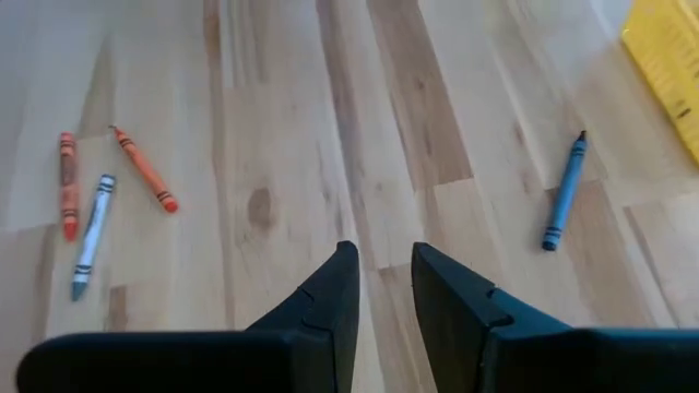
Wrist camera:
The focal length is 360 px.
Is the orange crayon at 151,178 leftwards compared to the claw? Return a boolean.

true

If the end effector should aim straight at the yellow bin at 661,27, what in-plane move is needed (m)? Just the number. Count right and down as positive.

(+0.191, -0.078)

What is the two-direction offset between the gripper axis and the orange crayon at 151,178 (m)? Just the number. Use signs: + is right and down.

(-0.165, +0.024)

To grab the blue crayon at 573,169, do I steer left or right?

right

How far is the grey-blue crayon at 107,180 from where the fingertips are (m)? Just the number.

0.256

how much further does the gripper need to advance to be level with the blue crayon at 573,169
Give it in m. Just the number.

0.135

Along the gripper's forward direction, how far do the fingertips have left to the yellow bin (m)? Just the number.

0.162

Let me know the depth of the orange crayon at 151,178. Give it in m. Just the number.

0.264

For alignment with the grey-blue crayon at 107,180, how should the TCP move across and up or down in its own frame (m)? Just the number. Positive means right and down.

(-0.200, +0.027)

